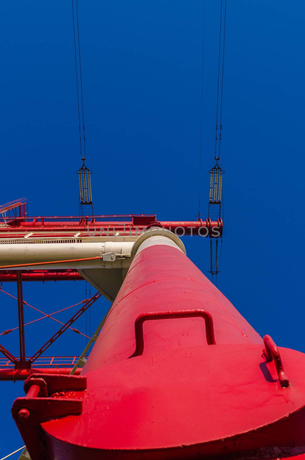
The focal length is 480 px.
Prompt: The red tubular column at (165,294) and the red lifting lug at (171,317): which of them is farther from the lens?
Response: The red tubular column.

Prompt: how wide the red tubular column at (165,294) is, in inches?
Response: 28.8 inches.

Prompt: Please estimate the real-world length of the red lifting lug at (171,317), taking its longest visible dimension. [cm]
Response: 36.4 centimeters.

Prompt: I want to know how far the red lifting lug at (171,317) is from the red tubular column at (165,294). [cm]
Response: 67.8 centimeters.

